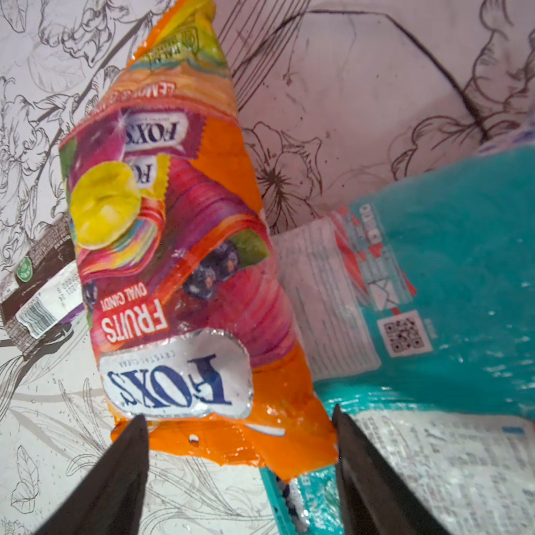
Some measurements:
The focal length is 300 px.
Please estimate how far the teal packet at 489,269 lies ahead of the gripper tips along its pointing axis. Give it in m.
0.012 metres

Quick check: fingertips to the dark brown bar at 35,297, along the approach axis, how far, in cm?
10.3 centimetres

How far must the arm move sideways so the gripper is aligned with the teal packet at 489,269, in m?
right by 0.072 metres

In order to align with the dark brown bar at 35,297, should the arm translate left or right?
left

